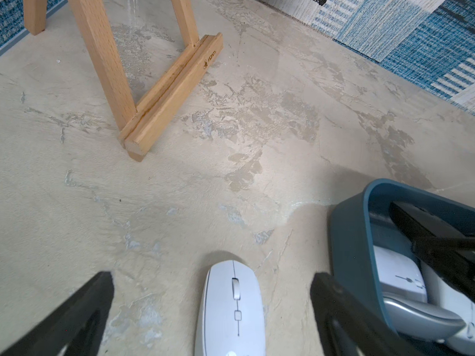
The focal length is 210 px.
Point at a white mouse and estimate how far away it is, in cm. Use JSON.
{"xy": [229, 334], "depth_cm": 16.7}
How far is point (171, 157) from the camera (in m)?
0.248
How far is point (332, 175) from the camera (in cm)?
30.5
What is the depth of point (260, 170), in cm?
27.4
